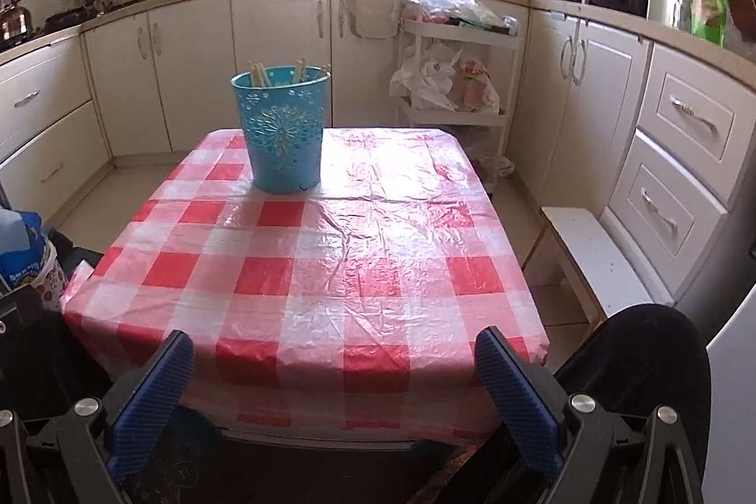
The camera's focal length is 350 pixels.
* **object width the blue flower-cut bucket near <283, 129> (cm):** 11
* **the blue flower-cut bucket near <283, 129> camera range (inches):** 16
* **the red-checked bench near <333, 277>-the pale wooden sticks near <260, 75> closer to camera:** red-checked bench
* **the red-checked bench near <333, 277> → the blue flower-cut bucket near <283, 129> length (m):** 0.20
